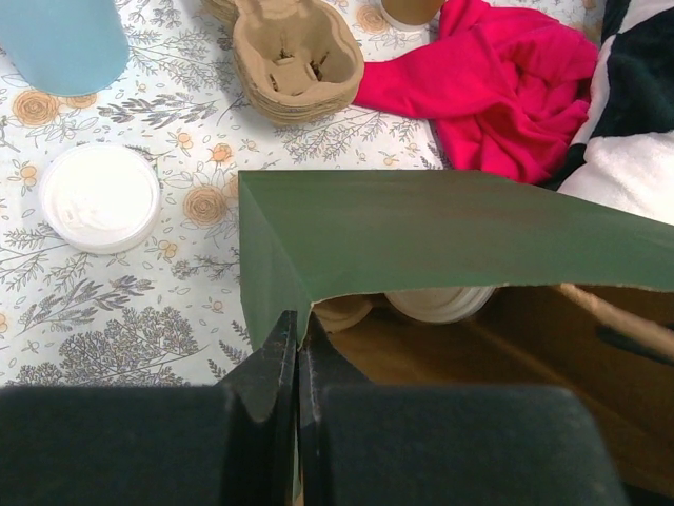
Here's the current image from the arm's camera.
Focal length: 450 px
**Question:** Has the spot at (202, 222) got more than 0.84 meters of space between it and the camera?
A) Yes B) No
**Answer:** B) No

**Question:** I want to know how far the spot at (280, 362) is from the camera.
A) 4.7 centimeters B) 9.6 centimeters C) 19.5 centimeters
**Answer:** B) 9.6 centimeters

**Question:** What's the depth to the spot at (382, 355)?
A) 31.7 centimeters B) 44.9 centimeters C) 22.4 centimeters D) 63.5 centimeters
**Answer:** A) 31.7 centimeters

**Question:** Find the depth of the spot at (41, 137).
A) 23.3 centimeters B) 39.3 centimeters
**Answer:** B) 39.3 centimeters

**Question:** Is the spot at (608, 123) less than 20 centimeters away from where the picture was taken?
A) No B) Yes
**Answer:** A) No

